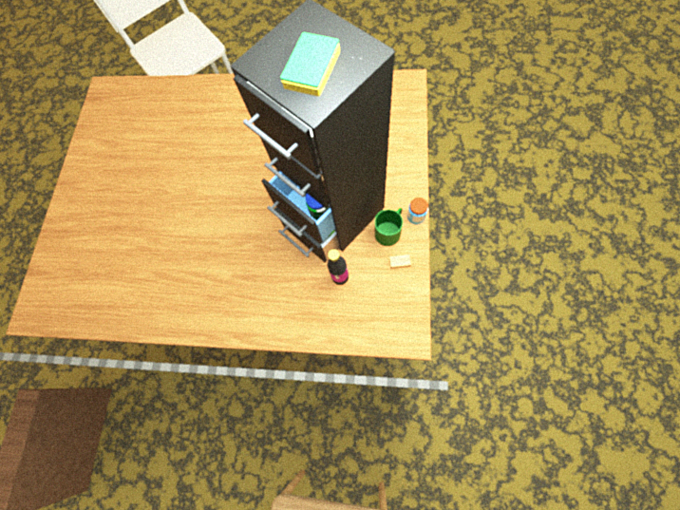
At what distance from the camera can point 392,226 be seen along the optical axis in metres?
1.31

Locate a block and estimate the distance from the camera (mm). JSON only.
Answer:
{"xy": [400, 261], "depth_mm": 1246}

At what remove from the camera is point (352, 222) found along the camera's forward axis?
3.864 feet

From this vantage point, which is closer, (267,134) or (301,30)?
(301,30)

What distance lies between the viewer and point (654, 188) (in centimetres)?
211.5

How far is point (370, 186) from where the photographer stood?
1090 mm

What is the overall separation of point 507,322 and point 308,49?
5.643ft

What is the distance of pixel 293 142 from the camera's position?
0.77 meters

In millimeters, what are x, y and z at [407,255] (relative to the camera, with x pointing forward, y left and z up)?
(1251, -226, -3)

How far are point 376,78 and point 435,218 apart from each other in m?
1.53

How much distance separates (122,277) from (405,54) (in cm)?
227.3

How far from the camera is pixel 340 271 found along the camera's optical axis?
1126mm

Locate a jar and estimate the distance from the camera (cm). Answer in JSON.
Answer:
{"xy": [417, 211], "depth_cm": 122.4}

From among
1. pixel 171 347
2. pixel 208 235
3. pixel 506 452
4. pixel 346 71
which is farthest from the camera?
pixel 171 347

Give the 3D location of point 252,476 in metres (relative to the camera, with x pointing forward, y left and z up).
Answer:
(1.809, 0.427, -1.076)

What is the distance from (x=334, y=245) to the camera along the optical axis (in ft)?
4.08

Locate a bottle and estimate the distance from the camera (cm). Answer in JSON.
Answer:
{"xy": [337, 268], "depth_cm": 111.1}

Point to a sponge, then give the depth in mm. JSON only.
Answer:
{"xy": [311, 64], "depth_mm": 683}

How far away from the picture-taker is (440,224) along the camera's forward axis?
7.057 feet

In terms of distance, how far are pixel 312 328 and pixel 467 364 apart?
104.3cm

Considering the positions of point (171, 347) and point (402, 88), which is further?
point (171, 347)
